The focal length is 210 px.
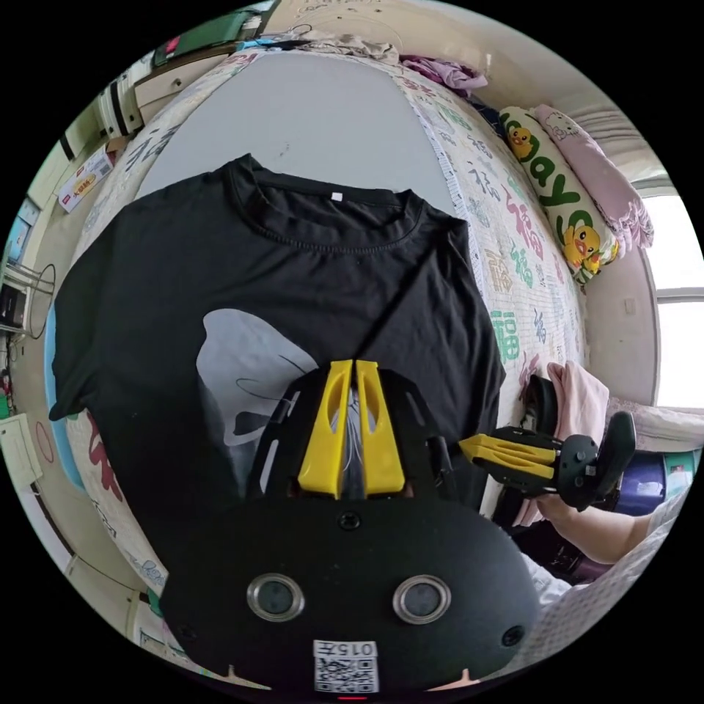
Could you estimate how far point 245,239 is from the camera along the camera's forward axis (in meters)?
0.168

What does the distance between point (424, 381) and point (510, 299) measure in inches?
11.96

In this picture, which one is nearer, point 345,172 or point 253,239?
point 253,239

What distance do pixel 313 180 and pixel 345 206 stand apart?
5.5cm

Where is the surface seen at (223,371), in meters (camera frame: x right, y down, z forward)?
(-0.120, 0.012, 0.167)

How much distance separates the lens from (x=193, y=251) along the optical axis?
0.494 feet

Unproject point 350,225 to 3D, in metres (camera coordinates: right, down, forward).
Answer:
(-0.003, -0.152, 0.207)

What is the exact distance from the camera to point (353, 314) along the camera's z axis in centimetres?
20.9

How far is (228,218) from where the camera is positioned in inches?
6.27

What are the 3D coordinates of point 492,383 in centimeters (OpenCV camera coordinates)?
(22.7, 4.0, 29.1)

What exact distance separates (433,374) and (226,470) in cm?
25.7

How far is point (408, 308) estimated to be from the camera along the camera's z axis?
0.232 meters

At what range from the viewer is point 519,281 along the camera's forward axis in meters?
0.365

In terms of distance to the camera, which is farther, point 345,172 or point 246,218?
point 345,172

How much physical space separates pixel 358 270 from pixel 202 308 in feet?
0.535

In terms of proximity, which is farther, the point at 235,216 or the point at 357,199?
the point at 357,199

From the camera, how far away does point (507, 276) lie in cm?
34.4

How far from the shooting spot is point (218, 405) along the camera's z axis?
0.540 feet

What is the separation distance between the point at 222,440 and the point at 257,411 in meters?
0.047

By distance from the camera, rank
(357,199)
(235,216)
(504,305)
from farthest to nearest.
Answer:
(504,305), (357,199), (235,216)

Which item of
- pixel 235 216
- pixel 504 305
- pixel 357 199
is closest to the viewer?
pixel 235 216

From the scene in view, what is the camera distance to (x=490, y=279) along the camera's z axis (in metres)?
0.322

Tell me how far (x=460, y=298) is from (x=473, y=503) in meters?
0.381
